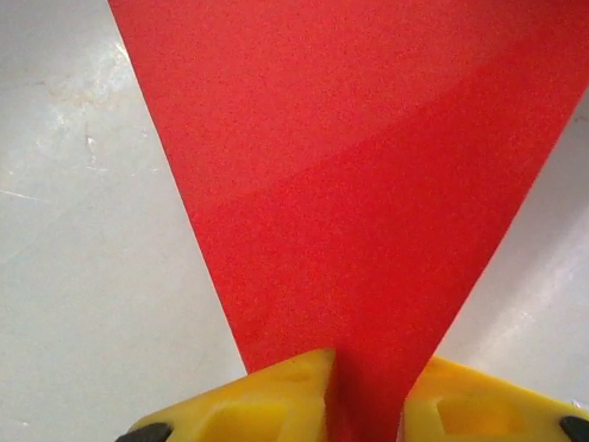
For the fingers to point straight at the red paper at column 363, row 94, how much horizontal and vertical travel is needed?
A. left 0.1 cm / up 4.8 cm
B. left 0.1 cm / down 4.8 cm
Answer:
A. left 0.1 cm / up 4.8 cm
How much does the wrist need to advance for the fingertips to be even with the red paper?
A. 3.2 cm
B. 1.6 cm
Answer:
A. 3.2 cm
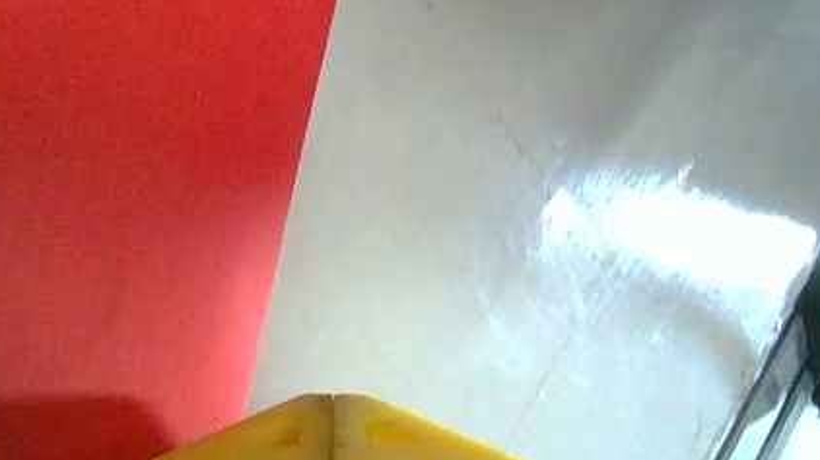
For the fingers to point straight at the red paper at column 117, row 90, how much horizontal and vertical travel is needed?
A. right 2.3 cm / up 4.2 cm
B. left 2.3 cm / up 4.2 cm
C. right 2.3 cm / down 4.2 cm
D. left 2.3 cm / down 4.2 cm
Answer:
B. left 2.3 cm / up 4.2 cm
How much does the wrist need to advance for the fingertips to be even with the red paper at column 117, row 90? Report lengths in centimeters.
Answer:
0.7 cm
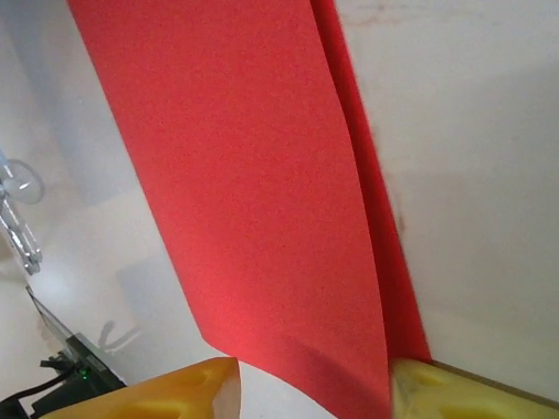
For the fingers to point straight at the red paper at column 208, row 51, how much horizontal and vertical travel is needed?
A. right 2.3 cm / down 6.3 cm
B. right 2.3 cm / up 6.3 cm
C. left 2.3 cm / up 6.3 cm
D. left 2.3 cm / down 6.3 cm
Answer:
C. left 2.3 cm / up 6.3 cm
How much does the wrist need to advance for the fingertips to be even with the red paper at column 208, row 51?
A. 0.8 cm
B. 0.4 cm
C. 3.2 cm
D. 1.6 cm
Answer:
C. 3.2 cm
